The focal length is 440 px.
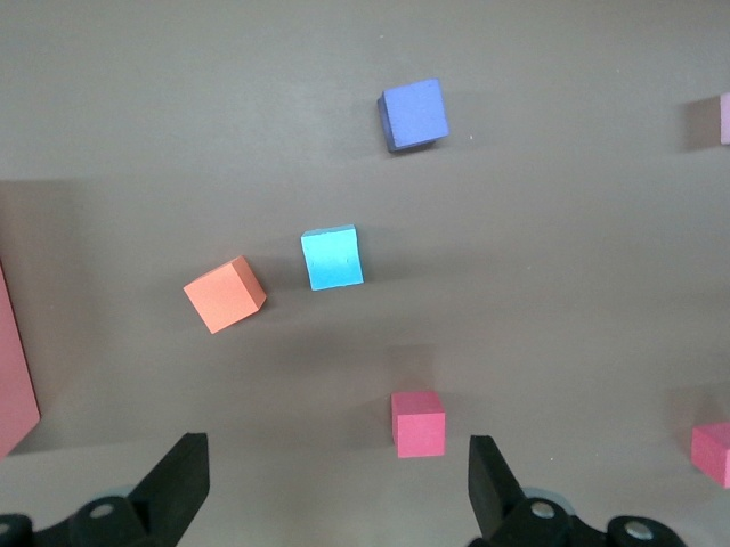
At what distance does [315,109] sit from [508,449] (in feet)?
1.701

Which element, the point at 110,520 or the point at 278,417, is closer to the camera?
the point at 110,520

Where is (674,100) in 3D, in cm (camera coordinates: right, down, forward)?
(37.3, -21.6, 53.3)

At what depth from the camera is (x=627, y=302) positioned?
1.923ft

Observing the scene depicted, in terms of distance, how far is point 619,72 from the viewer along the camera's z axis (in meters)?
0.521

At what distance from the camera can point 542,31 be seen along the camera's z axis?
0.505 meters

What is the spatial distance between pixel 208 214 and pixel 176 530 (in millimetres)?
444

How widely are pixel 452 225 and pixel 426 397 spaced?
8.86 inches

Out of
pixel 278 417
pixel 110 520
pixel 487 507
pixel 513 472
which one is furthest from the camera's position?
pixel 513 472

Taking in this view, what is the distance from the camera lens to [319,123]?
20.01 inches

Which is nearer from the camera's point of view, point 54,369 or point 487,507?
point 487,507

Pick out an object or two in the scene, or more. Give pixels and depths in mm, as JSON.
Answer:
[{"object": "blue block", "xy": [332, 258], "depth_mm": 481}]

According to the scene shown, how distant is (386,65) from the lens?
501 mm

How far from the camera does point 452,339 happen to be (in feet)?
1.896

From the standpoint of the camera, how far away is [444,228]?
546mm

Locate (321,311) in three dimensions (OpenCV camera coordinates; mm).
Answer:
(-60, 42, 557)

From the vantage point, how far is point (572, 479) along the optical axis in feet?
2.097

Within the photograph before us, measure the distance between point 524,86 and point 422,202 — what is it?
0.179 metres
